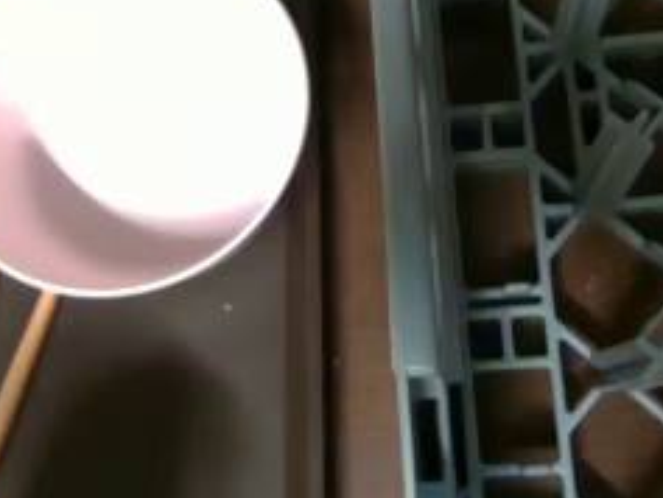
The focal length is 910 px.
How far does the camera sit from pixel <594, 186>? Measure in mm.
260 mm

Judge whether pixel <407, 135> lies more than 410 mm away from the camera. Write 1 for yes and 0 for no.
0

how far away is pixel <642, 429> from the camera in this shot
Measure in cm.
28 cm

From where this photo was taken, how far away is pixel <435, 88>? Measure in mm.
260 mm

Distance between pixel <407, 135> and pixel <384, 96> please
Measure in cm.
1 cm

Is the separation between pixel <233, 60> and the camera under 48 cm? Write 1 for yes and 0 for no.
1

